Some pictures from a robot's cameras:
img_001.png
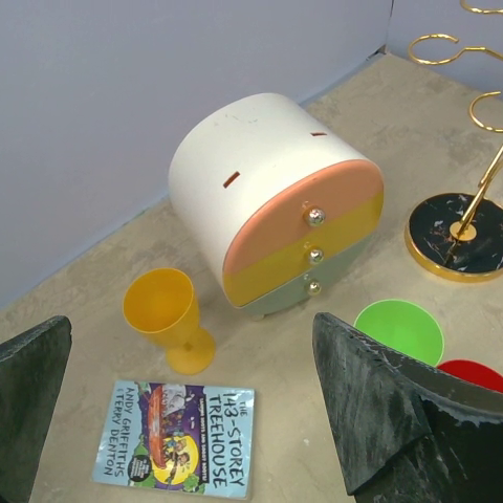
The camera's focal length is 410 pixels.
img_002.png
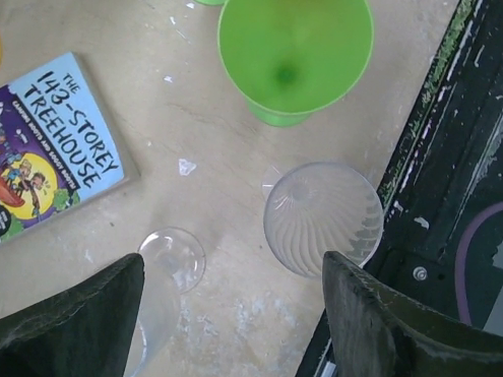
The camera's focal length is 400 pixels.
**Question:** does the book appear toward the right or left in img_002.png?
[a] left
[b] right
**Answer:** a

